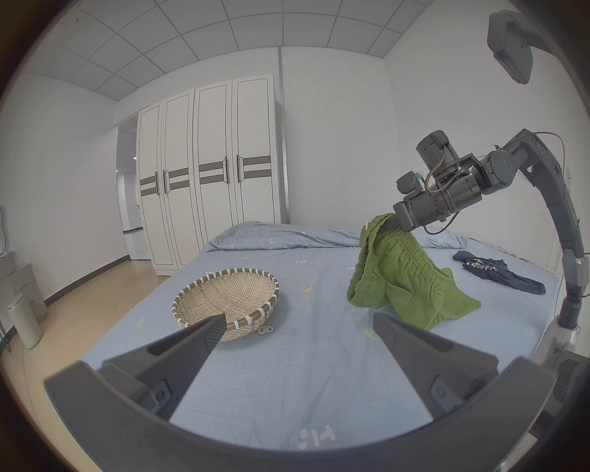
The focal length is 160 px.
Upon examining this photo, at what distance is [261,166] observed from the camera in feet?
4.28

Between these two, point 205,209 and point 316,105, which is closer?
point 205,209

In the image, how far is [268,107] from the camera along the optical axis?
1172mm

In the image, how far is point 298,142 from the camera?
173.0 cm

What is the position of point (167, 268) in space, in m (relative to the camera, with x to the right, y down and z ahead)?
(-1.430, 0.357, 1.478)

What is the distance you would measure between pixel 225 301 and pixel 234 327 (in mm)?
206

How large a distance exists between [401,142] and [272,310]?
2403mm

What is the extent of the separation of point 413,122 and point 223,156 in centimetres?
211.5

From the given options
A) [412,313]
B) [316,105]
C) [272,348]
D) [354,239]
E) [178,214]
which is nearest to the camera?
[412,313]

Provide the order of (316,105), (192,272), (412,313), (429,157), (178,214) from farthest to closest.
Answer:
1. (316,105)
2. (178,214)
3. (192,272)
4. (412,313)
5. (429,157)

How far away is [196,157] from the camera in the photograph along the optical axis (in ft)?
4.06

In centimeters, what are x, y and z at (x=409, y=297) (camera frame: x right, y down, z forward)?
(21.9, 11.7, 25.3)

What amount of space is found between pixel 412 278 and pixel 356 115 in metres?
2.21

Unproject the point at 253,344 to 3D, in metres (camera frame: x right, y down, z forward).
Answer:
(-0.089, 0.231, 0.296)

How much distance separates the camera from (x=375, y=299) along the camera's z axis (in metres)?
0.30

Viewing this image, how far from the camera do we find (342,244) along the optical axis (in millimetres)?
911

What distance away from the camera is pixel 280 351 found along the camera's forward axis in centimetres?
27.9

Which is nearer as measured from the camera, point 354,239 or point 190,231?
point 354,239

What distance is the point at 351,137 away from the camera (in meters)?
1.72

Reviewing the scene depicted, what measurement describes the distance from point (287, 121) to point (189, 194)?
4.531 ft

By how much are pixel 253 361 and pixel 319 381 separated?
5.11 inches

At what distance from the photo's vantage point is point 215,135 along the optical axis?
47.37 inches

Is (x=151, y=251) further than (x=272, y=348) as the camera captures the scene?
Yes
